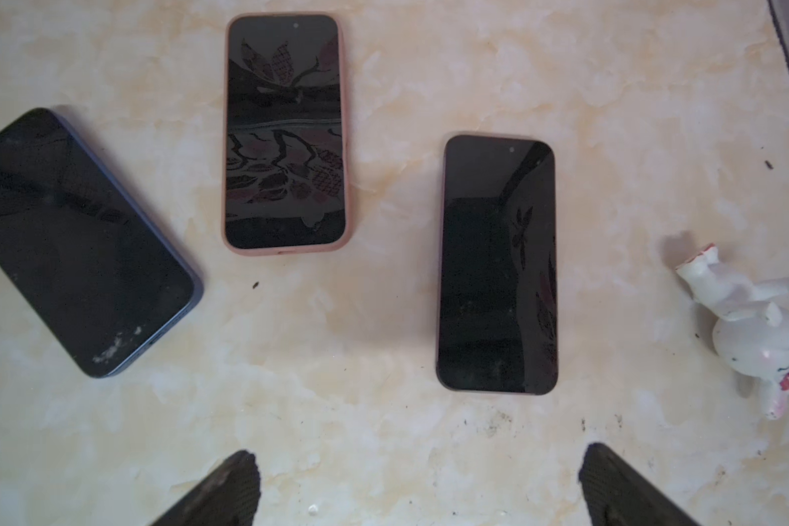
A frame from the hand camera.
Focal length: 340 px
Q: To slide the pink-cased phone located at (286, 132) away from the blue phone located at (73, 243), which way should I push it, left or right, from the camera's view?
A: right
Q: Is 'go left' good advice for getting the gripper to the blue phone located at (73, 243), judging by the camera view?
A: yes
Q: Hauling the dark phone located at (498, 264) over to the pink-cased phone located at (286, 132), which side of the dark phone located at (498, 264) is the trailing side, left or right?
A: right
